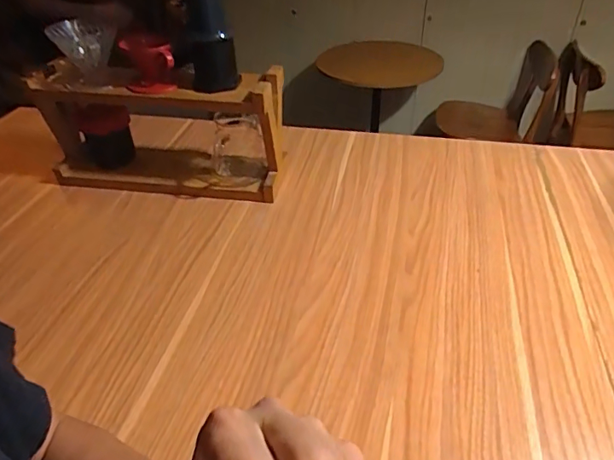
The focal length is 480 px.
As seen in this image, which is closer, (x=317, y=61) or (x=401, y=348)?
(x=401, y=348)

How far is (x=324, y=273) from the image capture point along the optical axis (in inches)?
30.35

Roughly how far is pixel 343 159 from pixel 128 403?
698 millimetres

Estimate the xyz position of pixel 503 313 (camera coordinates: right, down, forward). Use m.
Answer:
(0.272, 0.116, 0.659)

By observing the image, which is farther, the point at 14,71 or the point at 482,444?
the point at 14,71

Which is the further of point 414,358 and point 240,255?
point 240,255

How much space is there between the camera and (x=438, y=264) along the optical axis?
2.431 feet

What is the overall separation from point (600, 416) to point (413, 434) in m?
0.217

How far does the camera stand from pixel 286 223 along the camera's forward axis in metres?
0.870

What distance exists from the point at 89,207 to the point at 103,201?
3.1cm

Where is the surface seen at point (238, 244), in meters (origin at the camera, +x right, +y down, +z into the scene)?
(-0.116, 0.024, 0.805)

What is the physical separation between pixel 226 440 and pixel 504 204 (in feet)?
2.550

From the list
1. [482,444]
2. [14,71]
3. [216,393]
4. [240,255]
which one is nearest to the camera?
[482,444]

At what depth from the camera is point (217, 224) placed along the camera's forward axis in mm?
841

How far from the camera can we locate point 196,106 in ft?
2.587

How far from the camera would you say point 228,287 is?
0.711 metres

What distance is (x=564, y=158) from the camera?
96.0 cm

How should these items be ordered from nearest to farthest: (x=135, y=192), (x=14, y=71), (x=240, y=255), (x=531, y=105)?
(x=240, y=255) < (x=135, y=192) < (x=14, y=71) < (x=531, y=105)

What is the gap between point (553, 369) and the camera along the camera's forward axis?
1.949ft

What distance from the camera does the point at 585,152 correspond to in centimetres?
97.8

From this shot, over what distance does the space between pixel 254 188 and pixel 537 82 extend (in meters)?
1.981

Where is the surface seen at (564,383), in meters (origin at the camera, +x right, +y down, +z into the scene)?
(0.313, 0.187, 0.578)

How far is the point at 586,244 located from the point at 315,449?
0.760 metres
